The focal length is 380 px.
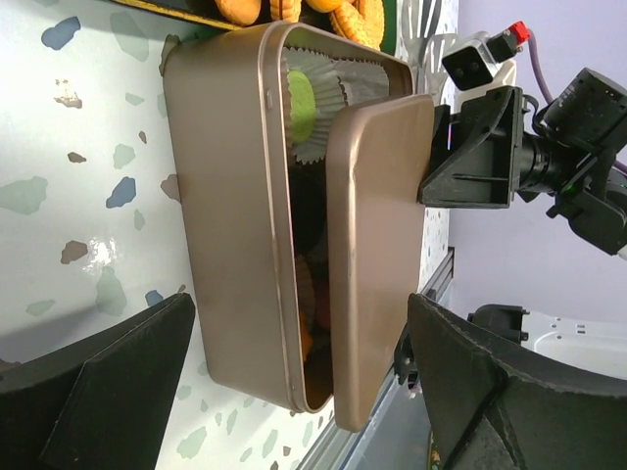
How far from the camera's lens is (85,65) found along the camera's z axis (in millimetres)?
136

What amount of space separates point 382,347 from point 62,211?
0.186m

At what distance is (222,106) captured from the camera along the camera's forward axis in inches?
6.00

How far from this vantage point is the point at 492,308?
535 millimetres

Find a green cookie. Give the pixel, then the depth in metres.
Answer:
(301, 103), 0.237 metres

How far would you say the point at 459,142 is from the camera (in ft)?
1.177

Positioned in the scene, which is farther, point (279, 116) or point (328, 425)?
point (328, 425)

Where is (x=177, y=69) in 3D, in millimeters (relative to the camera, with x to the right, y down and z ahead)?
(-60, -71, 160)

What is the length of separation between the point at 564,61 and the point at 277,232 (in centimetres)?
72.8

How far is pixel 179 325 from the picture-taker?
0.133m

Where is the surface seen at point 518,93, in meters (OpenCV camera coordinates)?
(0.164, -0.119, 0.312)

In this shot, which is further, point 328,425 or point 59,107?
point 328,425

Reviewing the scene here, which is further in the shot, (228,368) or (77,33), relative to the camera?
(228,368)

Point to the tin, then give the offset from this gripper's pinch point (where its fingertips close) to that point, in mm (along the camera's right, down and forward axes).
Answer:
(225, 176), offset (-32, -50, 13)

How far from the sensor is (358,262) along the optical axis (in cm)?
17.9

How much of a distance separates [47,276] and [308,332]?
5.54 inches

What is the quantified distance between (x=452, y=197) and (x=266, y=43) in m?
0.212

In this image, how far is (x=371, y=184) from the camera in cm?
18.3

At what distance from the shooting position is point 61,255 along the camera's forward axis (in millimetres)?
134
